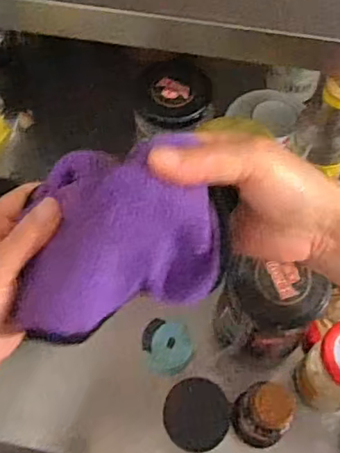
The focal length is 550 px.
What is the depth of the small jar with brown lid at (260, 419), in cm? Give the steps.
Endpoints: (264, 381), (264, 448)
True span ≈ 6.1 cm
Apparent span = 448 - 381 = 67 px
Depth = focal length × true span / apparent span = 550 × 6.1 / 67 = 50.1 cm
